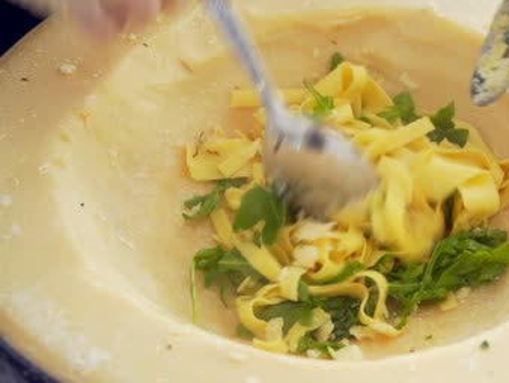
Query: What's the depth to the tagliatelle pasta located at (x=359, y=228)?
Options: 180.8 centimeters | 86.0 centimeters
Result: 86.0 centimeters
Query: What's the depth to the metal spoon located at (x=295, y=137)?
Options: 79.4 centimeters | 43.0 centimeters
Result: 79.4 centimeters
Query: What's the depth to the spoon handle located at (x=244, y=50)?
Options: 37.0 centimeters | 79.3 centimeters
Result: 79.3 centimeters
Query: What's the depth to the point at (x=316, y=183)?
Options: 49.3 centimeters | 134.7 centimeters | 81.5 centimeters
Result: 81.5 centimeters
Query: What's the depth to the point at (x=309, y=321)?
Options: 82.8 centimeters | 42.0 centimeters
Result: 82.8 centimeters
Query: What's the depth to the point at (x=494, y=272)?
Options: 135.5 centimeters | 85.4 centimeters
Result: 85.4 centimeters
